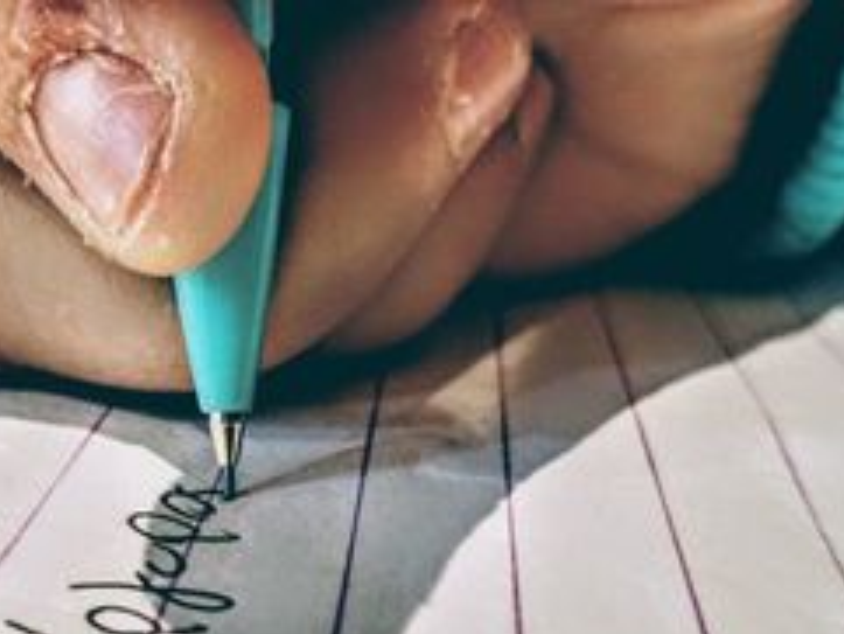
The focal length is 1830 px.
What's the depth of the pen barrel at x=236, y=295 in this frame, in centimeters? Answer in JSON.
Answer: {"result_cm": 13}
